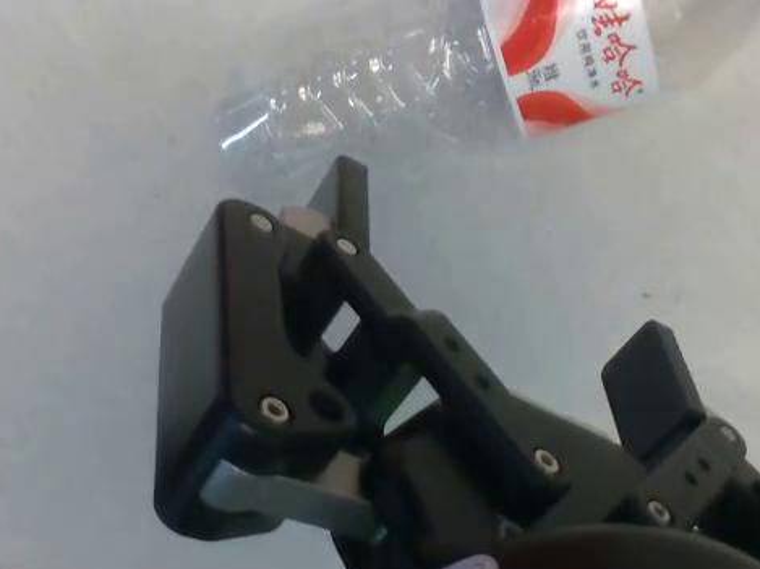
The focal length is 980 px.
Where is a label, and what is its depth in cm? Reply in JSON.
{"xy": [574, 54], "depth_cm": 32.4}
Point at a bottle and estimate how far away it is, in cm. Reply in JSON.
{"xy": [394, 73], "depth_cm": 39.8}
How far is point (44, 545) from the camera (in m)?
0.634
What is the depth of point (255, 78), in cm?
40.3
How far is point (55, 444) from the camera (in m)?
0.566
